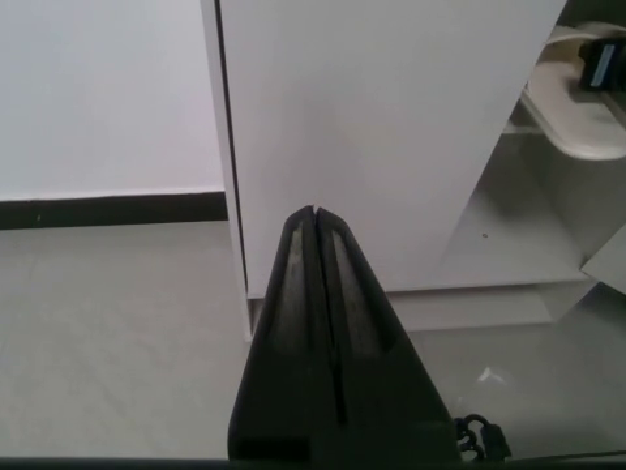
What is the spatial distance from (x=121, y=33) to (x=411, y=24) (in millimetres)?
366

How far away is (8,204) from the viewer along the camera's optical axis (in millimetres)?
626

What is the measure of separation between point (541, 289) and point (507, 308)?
5.9 cm

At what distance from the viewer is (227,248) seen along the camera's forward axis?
67.4 cm

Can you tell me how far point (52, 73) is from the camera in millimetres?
502

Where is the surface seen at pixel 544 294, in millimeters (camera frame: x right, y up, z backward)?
(339, -87, -648)

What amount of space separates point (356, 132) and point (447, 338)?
40.7 centimetres

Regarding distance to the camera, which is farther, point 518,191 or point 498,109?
point 518,191

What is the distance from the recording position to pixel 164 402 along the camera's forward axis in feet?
1.750

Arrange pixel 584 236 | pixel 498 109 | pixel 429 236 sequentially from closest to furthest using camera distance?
pixel 498 109 < pixel 429 236 < pixel 584 236

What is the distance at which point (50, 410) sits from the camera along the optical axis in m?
0.515

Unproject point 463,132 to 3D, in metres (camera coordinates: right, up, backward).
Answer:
(0.118, 0.081, -0.346)

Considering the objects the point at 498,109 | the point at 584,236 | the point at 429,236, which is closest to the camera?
the point at 498,109

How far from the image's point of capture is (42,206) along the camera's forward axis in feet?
2.082

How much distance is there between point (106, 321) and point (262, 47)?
483 mm

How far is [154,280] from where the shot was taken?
63.1 centimetres

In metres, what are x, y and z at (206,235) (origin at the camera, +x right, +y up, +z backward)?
(-0.174, -0.001, -0.679)

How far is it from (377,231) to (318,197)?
0.265 ft

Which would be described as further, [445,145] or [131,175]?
[131,175]

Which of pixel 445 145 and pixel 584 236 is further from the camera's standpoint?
pixel 584 236

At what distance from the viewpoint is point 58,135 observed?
561 millimetres

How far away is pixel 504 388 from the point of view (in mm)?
591

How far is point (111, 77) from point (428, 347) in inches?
22.00
